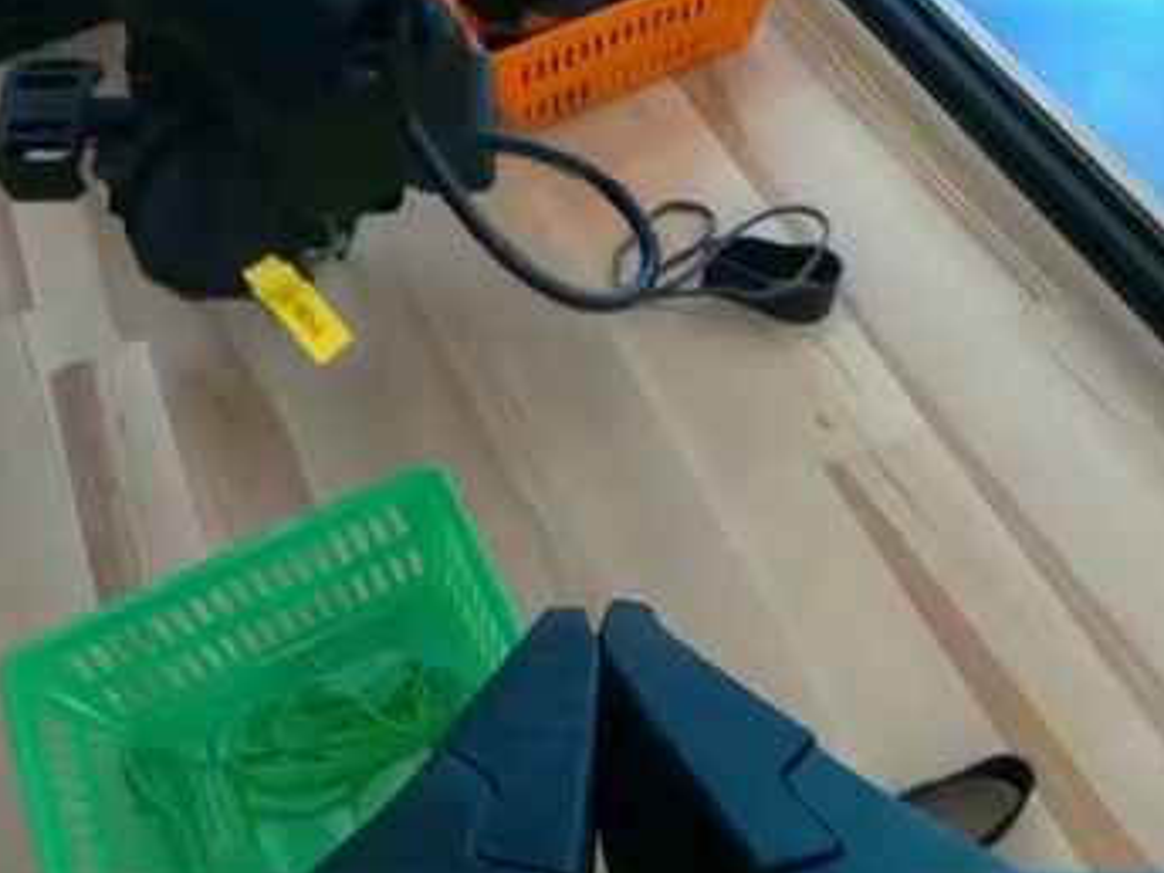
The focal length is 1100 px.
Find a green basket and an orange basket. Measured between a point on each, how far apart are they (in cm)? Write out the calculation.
Green basket: at (360, 593), depth ≈ 38.4 cm
Orange basket: at (539, 72), depth ≈ 47.3 cm
Difference in the image plane ≈ 22.3 cm
Depth difference = 47.3 − 38.4 = 8.9 cm
Total distance = √(difference in the image plane² + depth difference²) = √(22.3² + 8.9²) = 24.0 cm
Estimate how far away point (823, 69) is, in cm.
50.5
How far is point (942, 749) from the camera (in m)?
0.348
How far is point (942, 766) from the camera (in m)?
0.345
